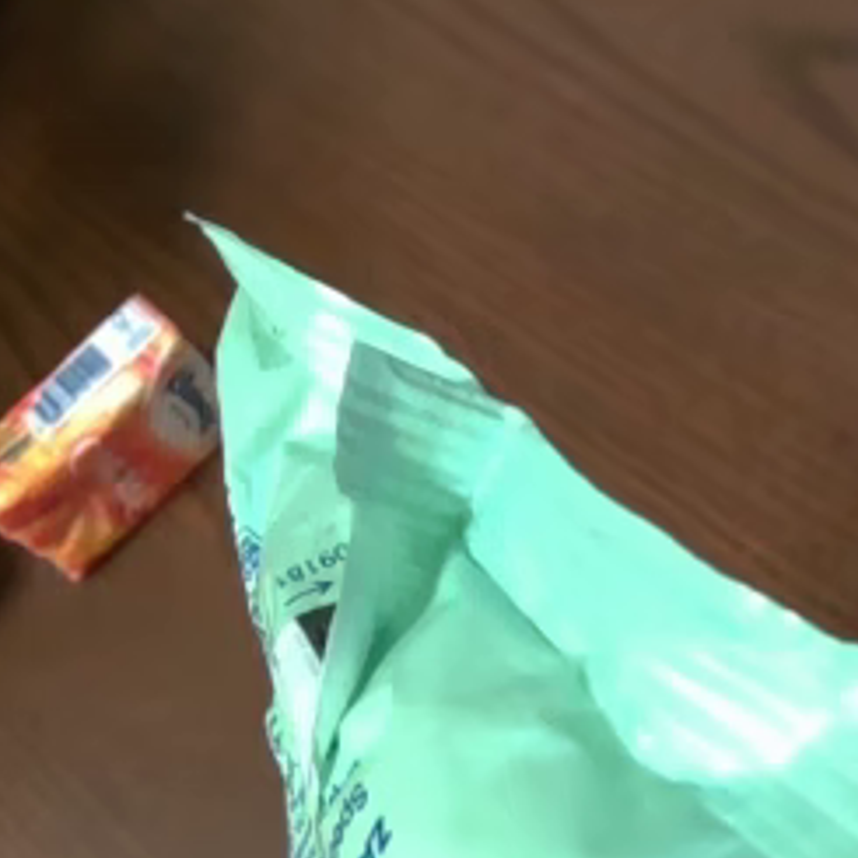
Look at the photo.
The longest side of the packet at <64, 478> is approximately 2.8 inches.
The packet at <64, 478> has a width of 1.9 inches.
